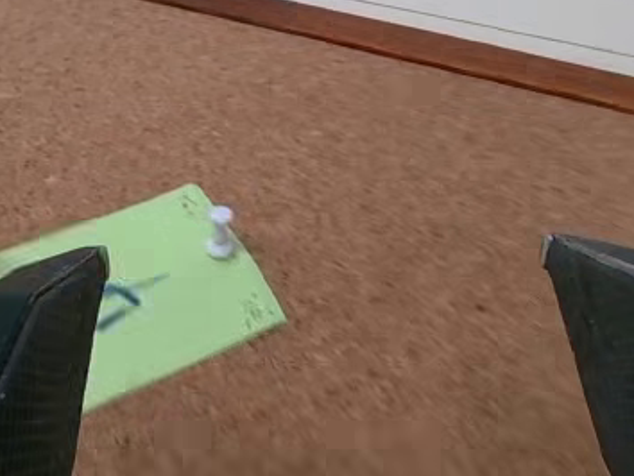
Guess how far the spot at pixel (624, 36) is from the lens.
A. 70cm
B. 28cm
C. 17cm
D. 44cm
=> B. 28cm
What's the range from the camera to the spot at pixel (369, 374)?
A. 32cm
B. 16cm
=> B. 16cm
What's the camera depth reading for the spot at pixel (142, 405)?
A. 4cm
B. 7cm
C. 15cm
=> C. 15cm
